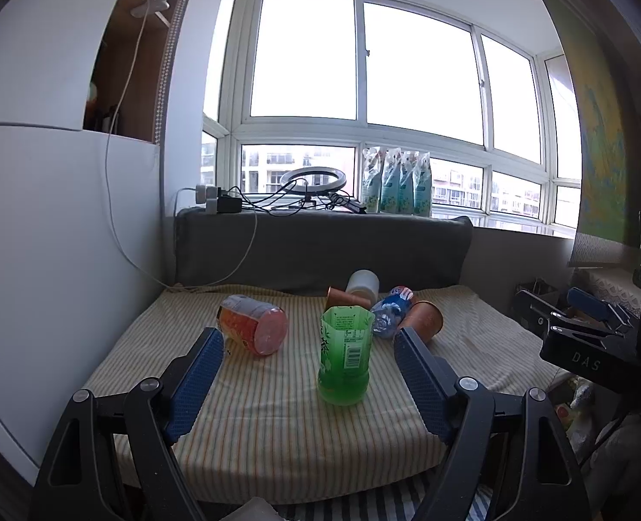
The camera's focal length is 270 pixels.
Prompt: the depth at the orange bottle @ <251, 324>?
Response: about 368 mm

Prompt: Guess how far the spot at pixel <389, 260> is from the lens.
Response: about 691 mm

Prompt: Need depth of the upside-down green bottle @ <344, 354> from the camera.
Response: about 275 mm

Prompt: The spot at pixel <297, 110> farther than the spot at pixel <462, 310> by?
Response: about 718 mm

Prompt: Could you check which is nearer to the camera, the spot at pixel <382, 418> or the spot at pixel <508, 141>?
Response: the spot at pixel <382, 418>

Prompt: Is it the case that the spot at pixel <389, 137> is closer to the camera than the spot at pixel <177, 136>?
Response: no

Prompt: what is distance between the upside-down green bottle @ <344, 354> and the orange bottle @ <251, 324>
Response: about 156 mm

